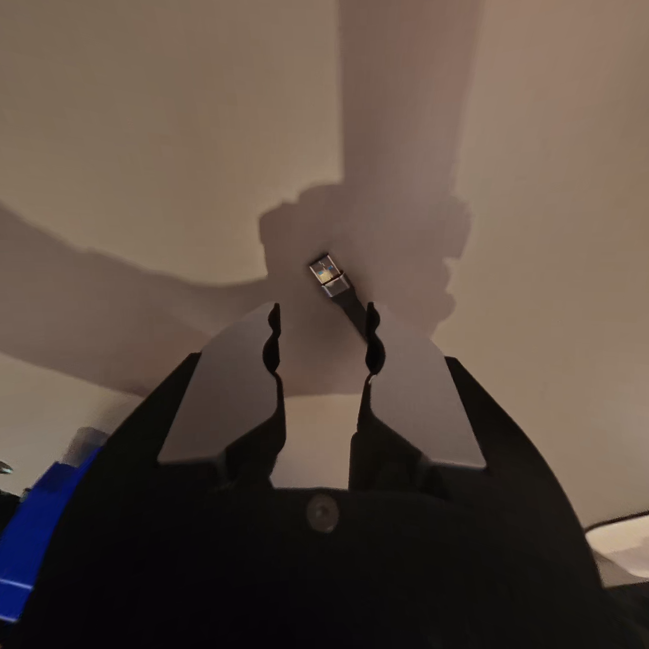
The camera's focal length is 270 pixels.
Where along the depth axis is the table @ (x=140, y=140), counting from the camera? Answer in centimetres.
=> 12.5 cm
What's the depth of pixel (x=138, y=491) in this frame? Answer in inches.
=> 2.2 in
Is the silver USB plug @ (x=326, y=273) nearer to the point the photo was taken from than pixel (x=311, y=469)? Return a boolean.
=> True
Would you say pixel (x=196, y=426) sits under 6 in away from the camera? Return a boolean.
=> True
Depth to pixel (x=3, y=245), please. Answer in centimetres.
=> 16.0 cm
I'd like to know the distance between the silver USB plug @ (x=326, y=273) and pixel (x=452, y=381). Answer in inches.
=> 3.5 in
